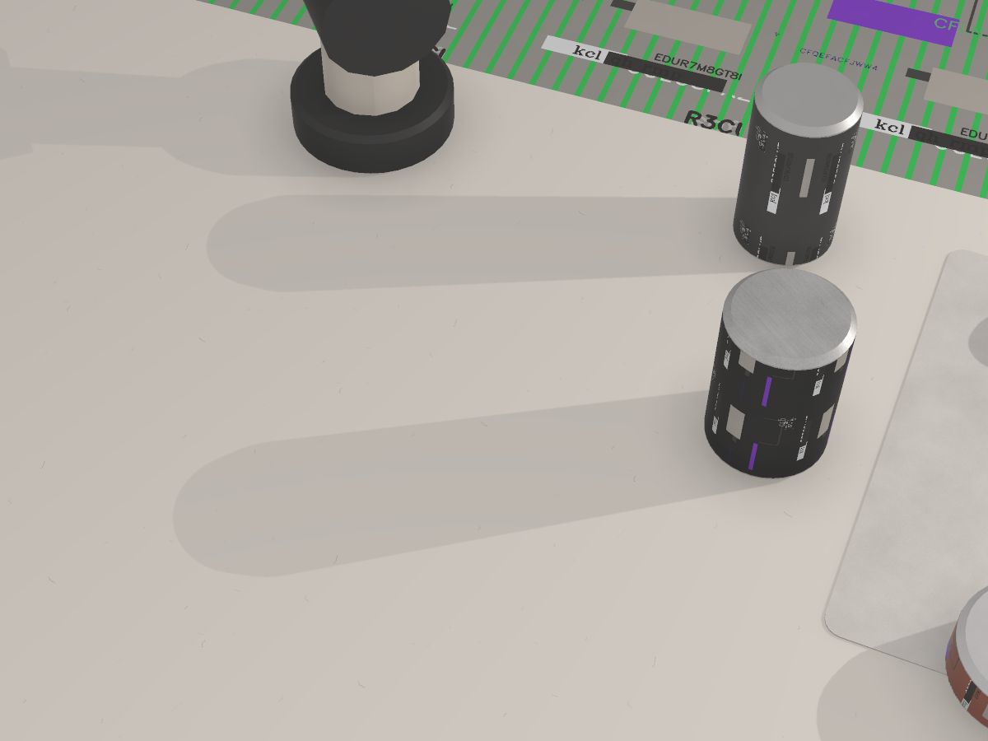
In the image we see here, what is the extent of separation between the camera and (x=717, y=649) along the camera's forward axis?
0.932 meters

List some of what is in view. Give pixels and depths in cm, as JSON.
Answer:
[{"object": "can", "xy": [796, 163], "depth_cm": 103.6}]

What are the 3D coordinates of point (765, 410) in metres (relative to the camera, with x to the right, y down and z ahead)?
(0.151, 0.022, 0.951)

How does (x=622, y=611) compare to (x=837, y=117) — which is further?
(x=837, y=117)

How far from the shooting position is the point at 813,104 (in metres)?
1.029

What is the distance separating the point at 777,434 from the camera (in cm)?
96.5

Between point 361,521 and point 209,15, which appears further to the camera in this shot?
point 209,15

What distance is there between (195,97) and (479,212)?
0.231 m

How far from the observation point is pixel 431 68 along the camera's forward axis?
117.8 cm

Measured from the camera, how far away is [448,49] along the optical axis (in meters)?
2.229

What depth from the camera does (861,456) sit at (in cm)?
101.5

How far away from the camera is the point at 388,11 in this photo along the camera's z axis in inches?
41.97

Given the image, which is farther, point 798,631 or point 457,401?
point 457,401

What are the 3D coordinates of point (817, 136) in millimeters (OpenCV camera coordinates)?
(193, -140, 1017)

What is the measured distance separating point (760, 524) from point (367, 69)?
384mm

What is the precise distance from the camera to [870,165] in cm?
209.8

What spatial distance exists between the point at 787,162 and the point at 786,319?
5.57 inches

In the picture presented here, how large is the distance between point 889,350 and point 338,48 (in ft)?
1.294
